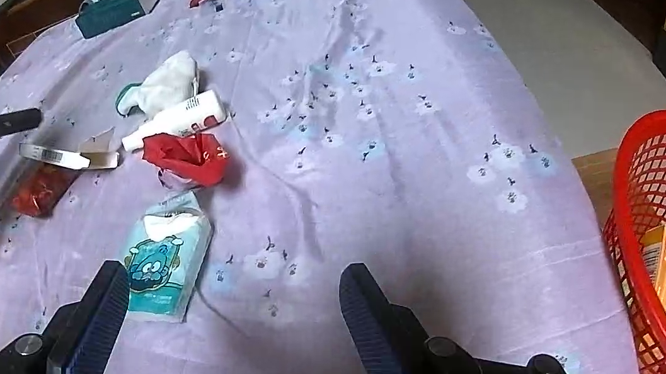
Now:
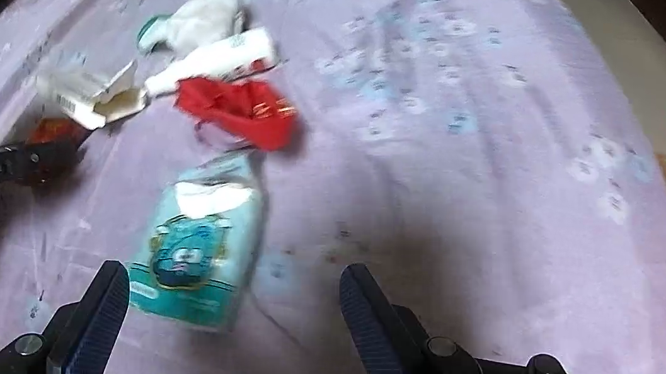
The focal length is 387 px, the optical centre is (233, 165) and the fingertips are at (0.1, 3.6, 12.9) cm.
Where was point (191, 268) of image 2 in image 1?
[153, 275]
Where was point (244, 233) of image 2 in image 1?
[193, 248]
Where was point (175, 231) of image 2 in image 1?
[143, 251]
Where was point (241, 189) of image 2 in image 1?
[191, 217]
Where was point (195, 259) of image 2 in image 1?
[156, 268]
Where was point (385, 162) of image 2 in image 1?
[304, 189]
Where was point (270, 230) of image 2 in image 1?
[215, 246]
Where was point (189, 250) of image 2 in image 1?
[153, 263]
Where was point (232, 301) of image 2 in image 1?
[183, 297]
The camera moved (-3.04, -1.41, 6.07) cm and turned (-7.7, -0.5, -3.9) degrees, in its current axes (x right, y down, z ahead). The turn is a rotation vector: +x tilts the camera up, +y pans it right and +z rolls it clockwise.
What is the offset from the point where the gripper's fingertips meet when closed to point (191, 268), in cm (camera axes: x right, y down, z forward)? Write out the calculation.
In image 1: (153, 275)
Lens distortion: small
Without the rotation = (153, 275) rotated by (7.7, 0.5, 3.9) degrees = (153, 215)
Shift in y = 215 − 268 = -53 px
Pixels from centre = 215 − 165 = 50 px
Depth = (focal length × move down − pixels from centre × move ahead) / shift = (387 × (-1.41) − 50 × 6.07) / (-53) = (-545.67 − 303.5) / (-53) = -849.17 / (-53) = 16.0 cm
Right of the camera ≈ -1.8 cm
Down from the camera ≈ 4.4 cm
Offset = (right, down, depth) − fingertips = (-1.8, 4.4, 16.0) − (0.1, 3.6, 12.9) = (-1.9, 0.8, 3.1) cm
Would the fingertips close on that exact spot? no
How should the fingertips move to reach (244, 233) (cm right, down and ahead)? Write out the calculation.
In image 1: (193, 248)
Lens distortion: small
Without the rotation = (193, 248) rotated by (7.7, 0.5, 3.9) degrees = (193, 192)
Shift in x = 193 − 244 = -51 px
Pixels from centre = 193 − 233 = -40 px
Depth = (focal length × move right − pixels from centre × move ahead) / shift = (387 × (-3.04) − (-40) × 6.07) / (-51) = (-1176.48 − (-242.8)) / (-51) = -933.68 / (-51) = 18.3 cm
Right of the camera = (x − centre x) × depth / focal length = (244 − 233) × 18.3 / 387 = 0.5 cm
Down from the camera = (y − centre y) × depth / focal length = (233 − 165) × 18.3 / 387 = 3.2 cm
Offset = (right, down, depth) − fingertips = (0.5, 3.2, 18.3) − (0.1, 3.6, 12.9) = (0.4, -0.4, 5.4) cm
Would the fingertips close on that exact spot? no
